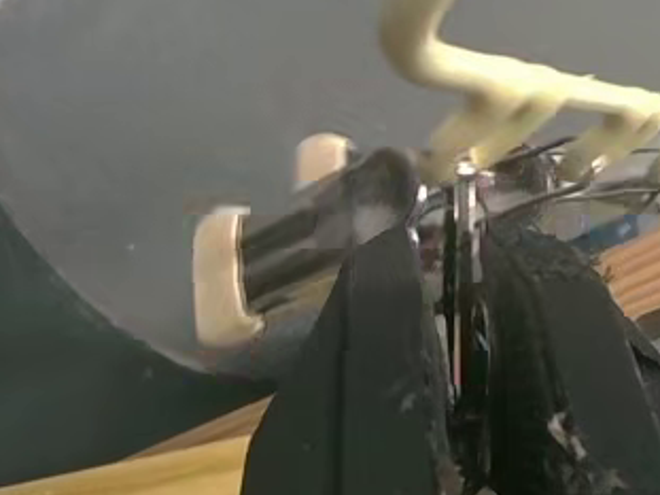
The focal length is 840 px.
Checking: how far is pixel 527,317 from my camera right now?
(A) 10.8 cm
(B) 7.5 cm
(C) 15.7 cm
Answer: (B)
What's the range from the camera to pixel 404,268?
(A) 3.9 cm
(B) 17.3 cm
(C) 8.2 cm
Answer: (C)
Does the camera see pixel 482,98 from a shorter distance than pixel 279,272?
(A) Yes
(B) No
Answer: (A)
